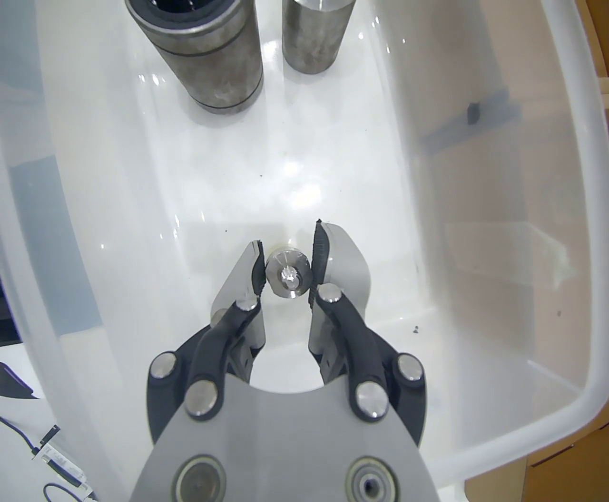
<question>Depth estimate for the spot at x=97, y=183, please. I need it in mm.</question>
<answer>144</answer>
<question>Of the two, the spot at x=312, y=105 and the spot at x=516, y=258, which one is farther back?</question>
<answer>spot at x=312, y=105</answer>
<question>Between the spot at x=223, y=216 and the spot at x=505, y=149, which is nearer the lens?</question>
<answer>spot at x=505, y=149</answer>
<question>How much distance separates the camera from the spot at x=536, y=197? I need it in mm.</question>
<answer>83</answer>
